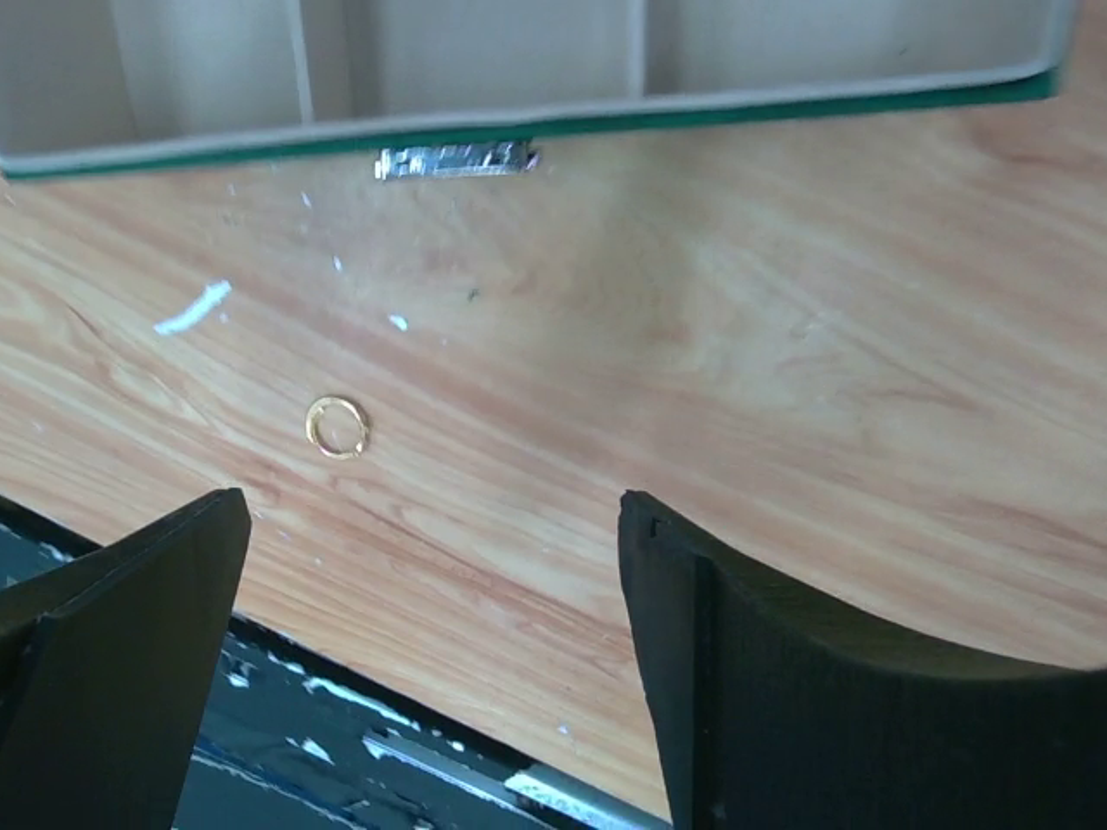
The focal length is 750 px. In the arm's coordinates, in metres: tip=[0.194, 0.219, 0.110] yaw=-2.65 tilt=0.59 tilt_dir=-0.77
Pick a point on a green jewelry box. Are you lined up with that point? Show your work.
Green jewelry box: at (125, 85)
Spot straight below the gripper: (499, 384)
Gap right in the image ≈ -0.110 m
Gap up in the image ≈ 0.089 m
Image right, in the arm's axes = (cos(yaw), sin(yaw)) = (cos(-2.65), sin(-2.65)) = (-0.882, -0.472)
Image up, in the arm's axes = (-sin(yaw), cos(yaw)) = (0.472, -0.882)
Move = gap right × image right + gap up × image up = -0.110 × (-0.882, -0.472) + 0.089 × (0.472, -0.882) = (0.139, -0.027) m
New position = tip + move = (0.194, 0.219) + (0.139, -0.027) = (0.333, 0.192) m
Distance to move = √(0.139² + (-0.027)²) = 0.142 m
Lined up (within 0.02 m)? 0.142 ≥ 0.02, so no
